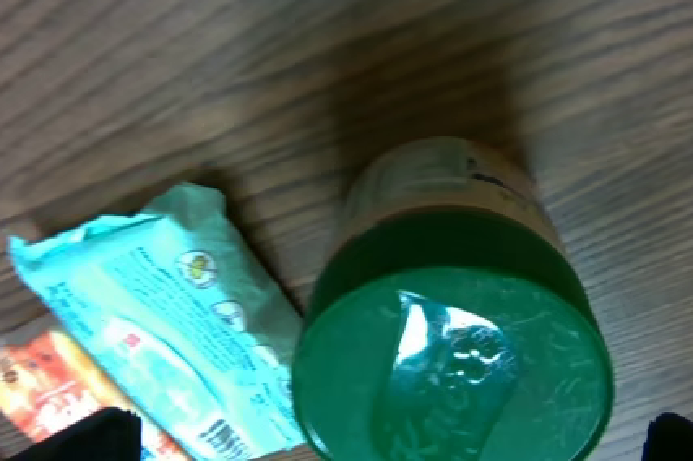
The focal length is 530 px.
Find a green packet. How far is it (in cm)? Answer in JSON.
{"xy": [151, 281], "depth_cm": 16.2}
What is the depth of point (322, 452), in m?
0.115
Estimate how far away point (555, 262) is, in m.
0.105
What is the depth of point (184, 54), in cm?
16.0
